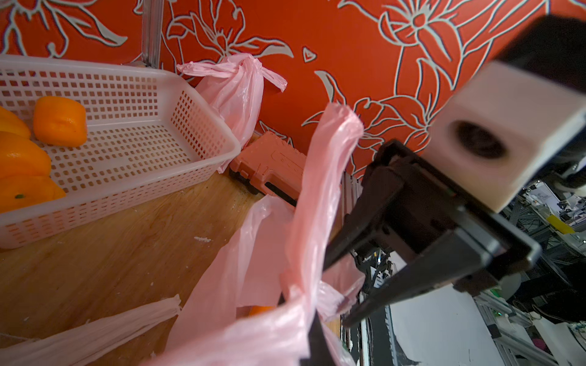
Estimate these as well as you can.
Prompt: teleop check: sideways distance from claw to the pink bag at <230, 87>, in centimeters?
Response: left: 13.9

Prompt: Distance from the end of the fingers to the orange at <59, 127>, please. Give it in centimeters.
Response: 43.2

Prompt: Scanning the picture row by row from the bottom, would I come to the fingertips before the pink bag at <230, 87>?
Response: yes

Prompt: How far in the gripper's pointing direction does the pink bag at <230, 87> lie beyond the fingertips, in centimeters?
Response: 40.7

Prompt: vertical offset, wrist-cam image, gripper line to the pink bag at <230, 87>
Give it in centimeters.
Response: up: 5.1

